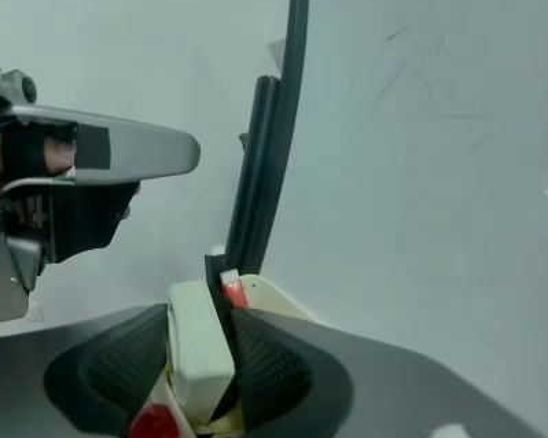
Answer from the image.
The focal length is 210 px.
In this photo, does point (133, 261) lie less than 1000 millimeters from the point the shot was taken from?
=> Yep.
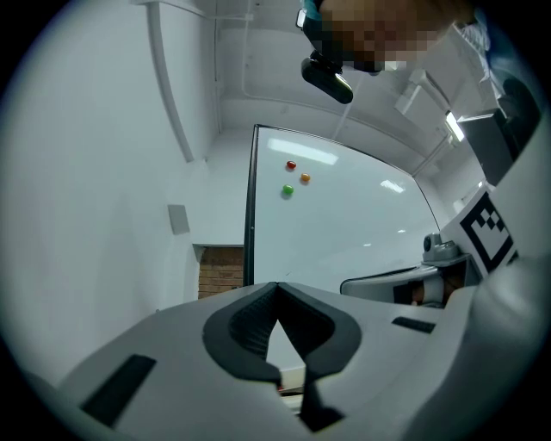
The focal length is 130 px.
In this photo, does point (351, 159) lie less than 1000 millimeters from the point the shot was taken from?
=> Yep.
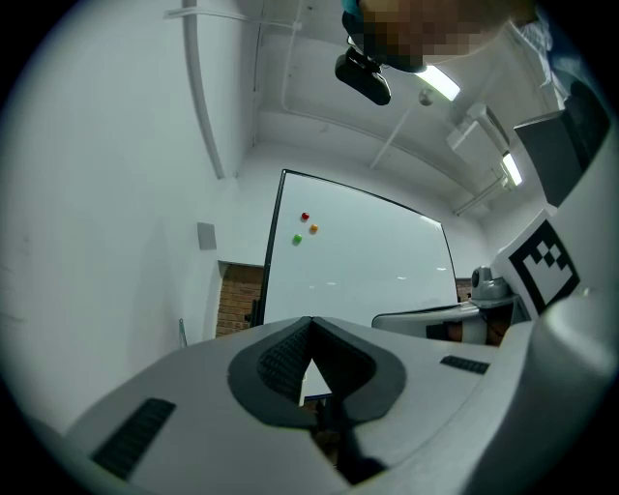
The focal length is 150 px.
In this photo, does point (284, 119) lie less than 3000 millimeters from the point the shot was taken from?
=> Yep.
